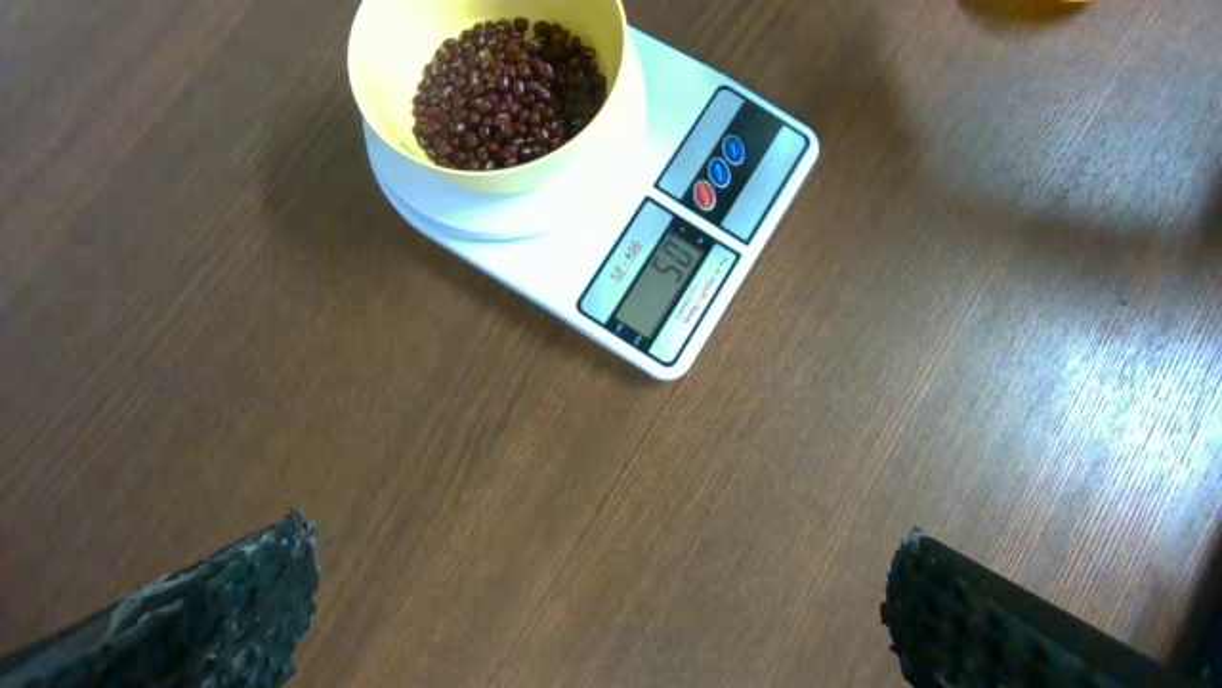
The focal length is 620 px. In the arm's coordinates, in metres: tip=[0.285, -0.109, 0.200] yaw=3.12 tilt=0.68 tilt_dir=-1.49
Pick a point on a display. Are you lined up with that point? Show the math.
Display: pixel (652, 297)
Going straight down, the gripper lands at: (644, 509)
Offset right in the picture: about 0.005 m
Offset up in the picture: about 0.101 m
Picture right, in the arm's axes = (cos(yaw), sin(yaw)) = (cos(3.12), sin(3.12)) = (-1.000, 0.022)
Picture up, in the arm's axes = (-sin(yaw), cos(yaw)) = (-0.022, -1.000)
Move = offset right * picture right + offset up * picture up = 0.005 * (-1.000, 0.022) + 0.101 * (-0.022, -1.000) = (-0.007, -0.101) m
Goal = tip + move = (0.285, -0.109) + (-0.007, -0.101) = (0.278, -0.210) m
Distance to move = sqrt((-0.007)^2 + (-0.101)^2) = 0.101 m
Lined up (within 0.02 m)? 0.101 >= 0.02, so no
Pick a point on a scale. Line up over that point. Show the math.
Scale: pixel (625, 245)
Going straight down, the gripper lands at: (644, 509)
Offset right in the picture: about -0.009 m
Offset up in the picture: about 0.127 m
Picture right, in the arm's axes = (cos(yaw), sin(yaw)) = (cos(3.12), sin(3.12)) = (-1.000, 0.022)
Picture up, in the arm's axes = (-sin(yaw), cos(yaw)) = (-0.022, -1.000)
Move = offset right * picture right + offset up * picture up = -0.009 * (-1.000, 0.022) + 0.127 * (-0.022, -1.000) = (0.006, -0.127) m
Goal = tip + move = (0.285, -0.109) + (0.006, -0.127) = (0.291, -0.236) m
Distance to move = sqrt(0.006^2 + (-0.127)^2) = 0.127 m
Lined up before the move (within 0.02 m)? 0.127 >= 0.02, so no
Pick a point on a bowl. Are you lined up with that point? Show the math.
Bowl: pixel (401, 27)
Going straight down, the gripper lands at: (644, 509)
Offset right in the picture: about -0.109 m
Offset up in the picture: about 0.216 m
Picture right, in the arm's axes = (cos(yaw), sin(yaw)) = (cos(3.12), sin(3.12)) = (-1.000, 0.022)
Picture up, in the arm's axes = (-sin(yaw), cos(yaw)) = (-0.022, -1.000)
Move = offset right * picture right + offset up * picture up = -0.109 * (-1.000, 0.022) + 0.216 * (-0.022, -1.000) = (0.104, -0.218) m
Goal = tip + move = (0.285, -0.109) + (0.104, -0.218) = (0.389, -0.327) m
Distance to move = sqrt(0.104^2 + (-0.218)^2) = 0.242 m
Lined up (within 0.02 m)? 0.242 >= 0.02, so no
